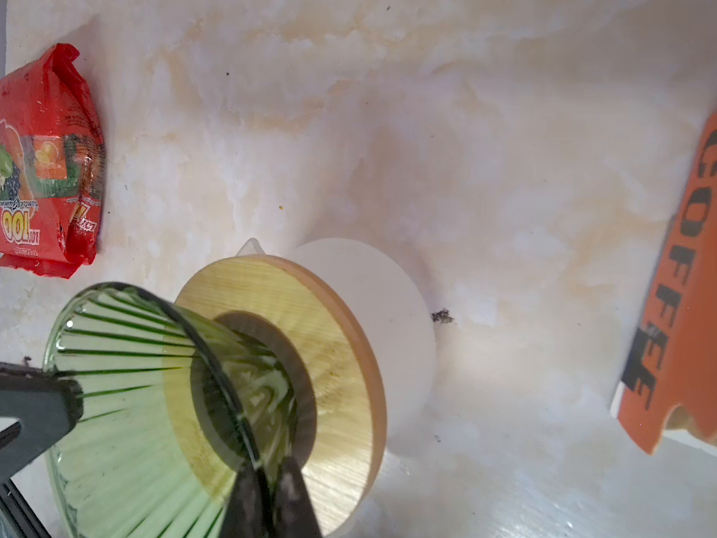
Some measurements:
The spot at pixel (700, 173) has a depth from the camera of 6.4 in.
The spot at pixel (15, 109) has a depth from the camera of 11.1 in.
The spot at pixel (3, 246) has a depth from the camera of 13.1 in.
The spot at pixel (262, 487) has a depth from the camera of 3.3 in.
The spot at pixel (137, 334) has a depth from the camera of 4.9 in.
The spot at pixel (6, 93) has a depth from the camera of 11.3 in.
